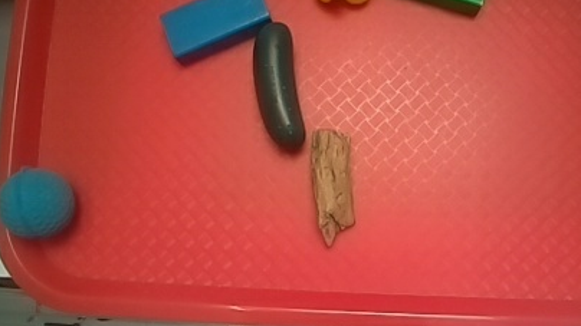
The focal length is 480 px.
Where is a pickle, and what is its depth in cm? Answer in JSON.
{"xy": [278, 85], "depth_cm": 27.9}
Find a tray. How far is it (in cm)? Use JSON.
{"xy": [521, 295], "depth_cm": 28.8}
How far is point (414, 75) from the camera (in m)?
0.299
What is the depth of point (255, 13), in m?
0.289
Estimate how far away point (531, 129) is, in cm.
29.6
